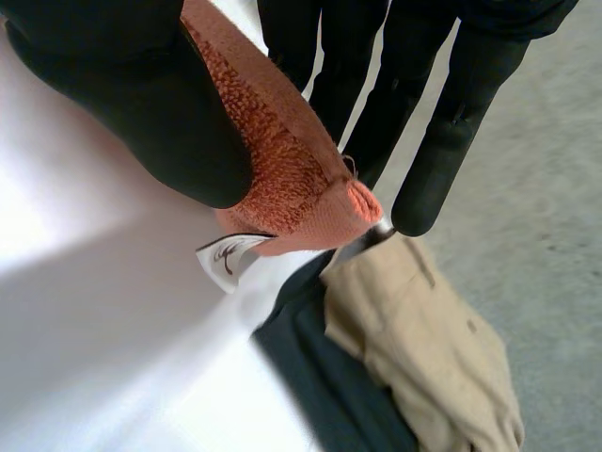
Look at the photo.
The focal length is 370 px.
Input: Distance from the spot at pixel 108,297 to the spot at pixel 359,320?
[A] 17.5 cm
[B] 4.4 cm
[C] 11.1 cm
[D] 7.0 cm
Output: [A]
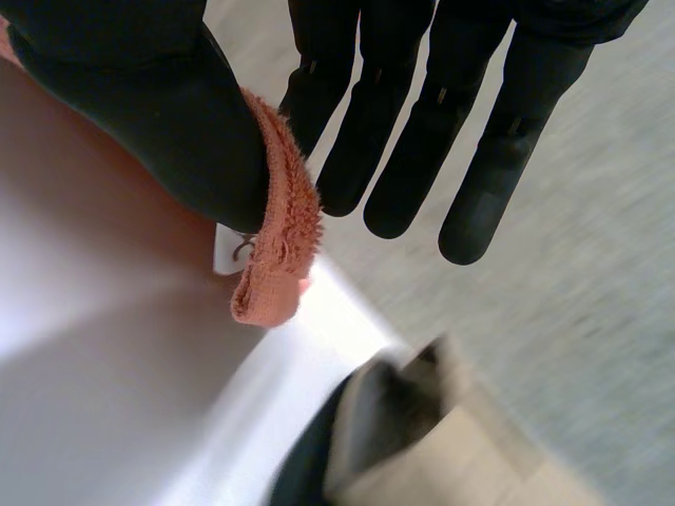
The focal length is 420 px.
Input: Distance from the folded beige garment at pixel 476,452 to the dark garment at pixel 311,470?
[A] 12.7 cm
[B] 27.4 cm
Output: [A]
